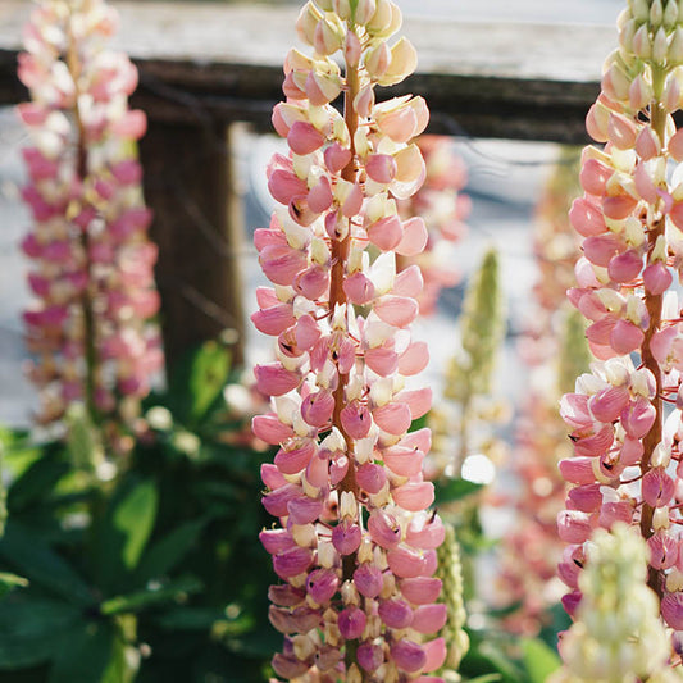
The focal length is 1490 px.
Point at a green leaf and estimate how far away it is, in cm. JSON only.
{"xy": [151, 596], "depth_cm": 74.0}
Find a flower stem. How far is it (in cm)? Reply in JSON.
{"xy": [335, 303], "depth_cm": 58.5}
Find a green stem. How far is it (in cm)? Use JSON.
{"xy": [652, 327], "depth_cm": 56.7}
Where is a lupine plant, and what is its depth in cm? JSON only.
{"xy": [538, 409], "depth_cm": 105.2}
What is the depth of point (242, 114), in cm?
91.9
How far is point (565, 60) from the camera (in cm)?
84.9
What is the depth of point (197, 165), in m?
1.002
